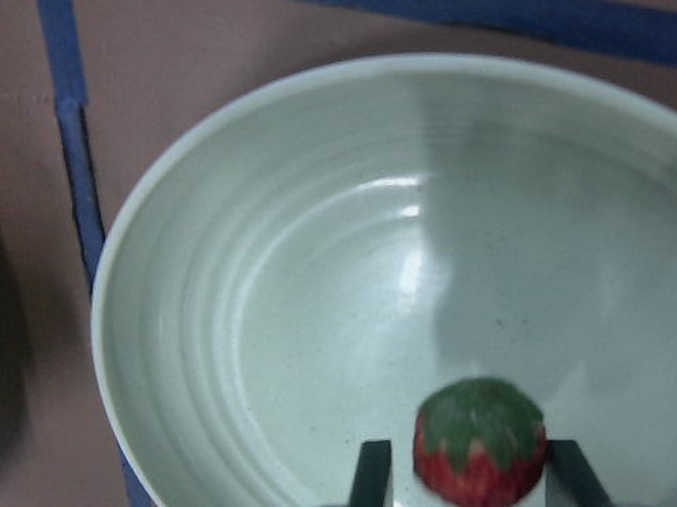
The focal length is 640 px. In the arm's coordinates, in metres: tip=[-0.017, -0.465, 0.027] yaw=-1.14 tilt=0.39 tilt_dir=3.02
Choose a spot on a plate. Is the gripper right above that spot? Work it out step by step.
Plate: at (382, 229)
Spot straight below the gripper: (484, 416)
Error right in the image ≈ -0.025 m
Error up in the image ≈ 0.056 m
Image right, in the arm's axes = (cos(yaw), sin(yaw)) = (cos(-1.14), sin(-1.14)) = (0.418, -0.909)
Image up, in the arm's axes = (-sin(yaw), cos(yaw)) = (0.909, 0.418)
Move = error right × image right + error up × image up = -0.025 × (0.418, -0.909) + 0.056 × (0.909, 0.418) = (0.040, 0.046) m
New position = tip + move = (-0.017, -0.465) + (0.040, 0.046) = (0.023, -0.419) m
Distance to move = √(0.040² + 0.046²) = 0.061 m
Lined up (within 0.02 m)? 0.061 ≥ 0.02, so no
